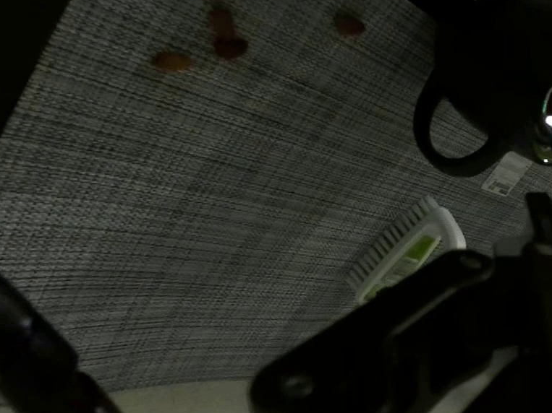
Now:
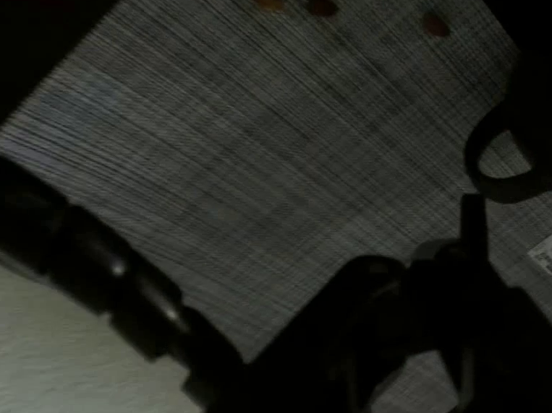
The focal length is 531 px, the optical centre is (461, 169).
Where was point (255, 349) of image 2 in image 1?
[264, 363]
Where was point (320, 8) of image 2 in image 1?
[230, 50]
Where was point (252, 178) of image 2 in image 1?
[212, 227]
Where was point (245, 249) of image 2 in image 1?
[226, 288]
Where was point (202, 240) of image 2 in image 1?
[181, 298]
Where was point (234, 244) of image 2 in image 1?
[213, 289]
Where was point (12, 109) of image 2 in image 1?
out of view
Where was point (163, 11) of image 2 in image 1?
[61, 110]
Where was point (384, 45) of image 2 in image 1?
[303, 60]
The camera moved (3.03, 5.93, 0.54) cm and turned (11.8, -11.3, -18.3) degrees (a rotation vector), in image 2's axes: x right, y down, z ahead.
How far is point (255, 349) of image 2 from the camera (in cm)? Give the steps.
Match in image 1: (264, 363)
Lens distortion: small
Corrected for the turn = (264, 363) rotated by (-11.8, 11.3, 18.3) degrees = (295, 419)
Disparity in y = 419 - 349 = 70 px
Pixels from centre = 419 - 169 = 250 px
Depth = (focal length * move down - pixels from centre * move ahead) / disparity = (531 * 5.93 - 250 * 0.54) / 70 = (3148.83 - 135) / 70 = 3013.83 / 70 = 43.1 cm
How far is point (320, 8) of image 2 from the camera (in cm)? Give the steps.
Match in image 1: (230, 50)
Lens distortion: small
Corrected for the turn = (230, 50) rotated by (-11.8, 11.3, 18.3) degrees = (378, 119)
Disparity in y = 119 - 8 = 111 px
Pixels from centre = 119 - 169 = -50 px
Depth = (focal length * move down - pixels from centre * move ahead) / disparity = (531 * 5.93 - (-50) * 0.54) / 111 = (3148.83 - (-27)) / 111 = 3175.83 / 111 = 28.6 cm
